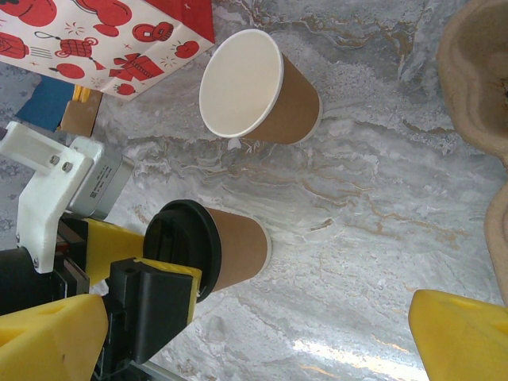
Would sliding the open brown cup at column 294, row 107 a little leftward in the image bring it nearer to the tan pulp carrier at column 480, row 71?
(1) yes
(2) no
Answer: 2
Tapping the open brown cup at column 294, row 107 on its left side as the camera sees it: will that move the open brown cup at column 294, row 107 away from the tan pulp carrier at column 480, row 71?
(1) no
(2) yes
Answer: 1
